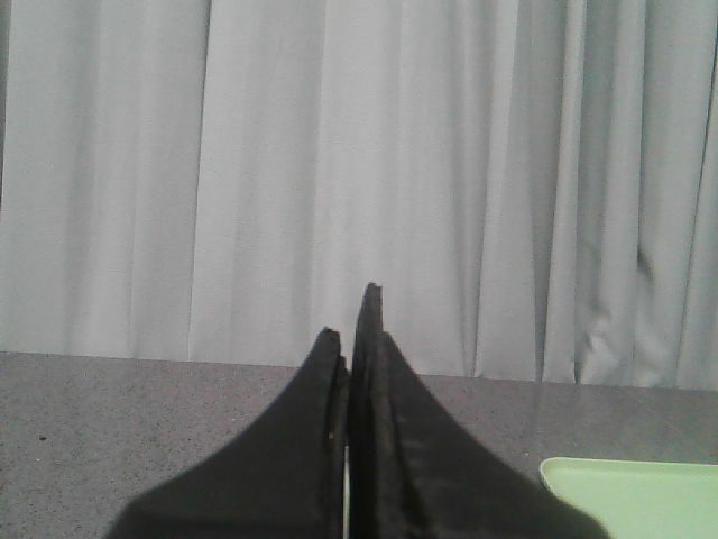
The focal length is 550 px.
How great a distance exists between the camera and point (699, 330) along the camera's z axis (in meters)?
0.85

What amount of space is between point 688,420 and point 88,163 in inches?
35.87

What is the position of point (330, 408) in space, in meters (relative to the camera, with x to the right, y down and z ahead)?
(-0.005, 0.027, 0.090)

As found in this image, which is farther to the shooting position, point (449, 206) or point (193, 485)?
point (449, 206)

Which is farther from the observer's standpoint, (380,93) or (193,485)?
(380,93)

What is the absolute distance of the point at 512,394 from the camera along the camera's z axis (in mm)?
799

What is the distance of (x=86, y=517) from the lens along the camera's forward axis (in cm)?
47.6

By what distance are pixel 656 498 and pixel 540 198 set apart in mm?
423

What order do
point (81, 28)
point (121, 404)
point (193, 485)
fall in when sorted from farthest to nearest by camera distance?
point (81, 28), point (121, 404), point (193, 485)

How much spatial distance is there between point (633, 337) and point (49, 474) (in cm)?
80.2

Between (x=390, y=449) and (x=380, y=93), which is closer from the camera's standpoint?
(x=390, y=449)

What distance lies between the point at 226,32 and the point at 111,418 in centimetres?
53.0

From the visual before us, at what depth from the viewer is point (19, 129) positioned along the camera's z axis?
0.79m

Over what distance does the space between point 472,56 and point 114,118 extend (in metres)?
0.52

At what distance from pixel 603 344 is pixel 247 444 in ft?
2.91

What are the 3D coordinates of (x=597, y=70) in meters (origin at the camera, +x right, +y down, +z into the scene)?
(0.347, -0.254, 0.810)

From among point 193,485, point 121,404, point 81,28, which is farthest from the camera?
point 81,28

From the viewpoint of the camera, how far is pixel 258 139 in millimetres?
800

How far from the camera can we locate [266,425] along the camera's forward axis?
0.08m

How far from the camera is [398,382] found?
96 mm

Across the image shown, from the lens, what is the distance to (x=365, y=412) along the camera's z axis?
0.10m

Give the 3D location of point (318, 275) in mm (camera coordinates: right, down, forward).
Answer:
(-63, 47, 832)

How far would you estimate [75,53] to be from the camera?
776 millimetres
